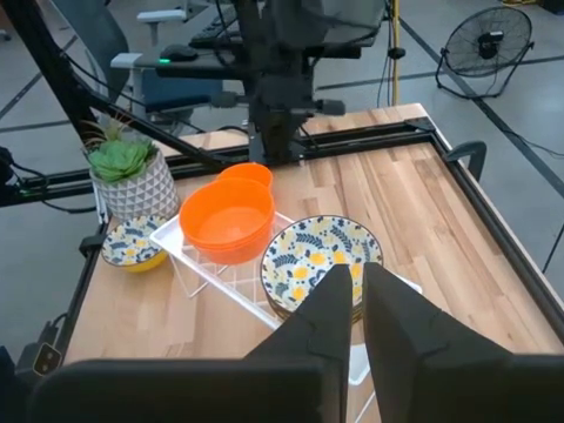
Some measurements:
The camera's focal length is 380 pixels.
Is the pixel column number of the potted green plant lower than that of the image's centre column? yes
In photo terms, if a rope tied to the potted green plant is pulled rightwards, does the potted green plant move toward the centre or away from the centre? toward the centre
